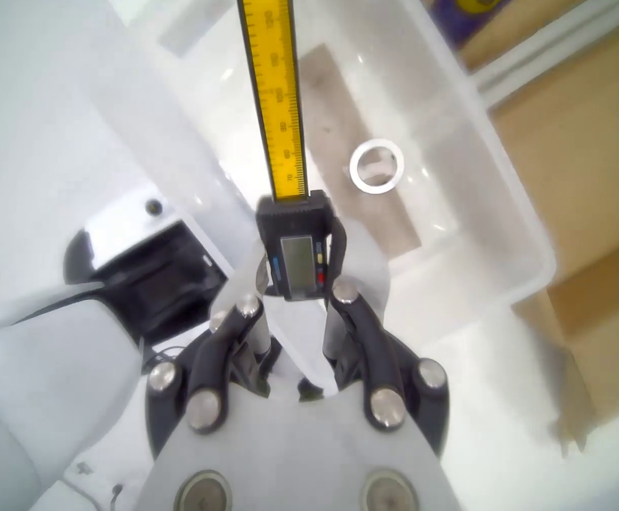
* **camera-nearest of the surface at x=206, y=63 and the surface at x=468, y=345:** surface at x=206, y=63
* **the surface at x=505, y=205 vs the surface at x=109, y=453 nearer:** surface at x=505, y=205
* **the surface at x=561, y=227 depth from viewpoint (centimetres):** 24.0
* **farther object (the surface at x=307, y=365 | the surface at x=555, y=210):** surface at x=555, y=210
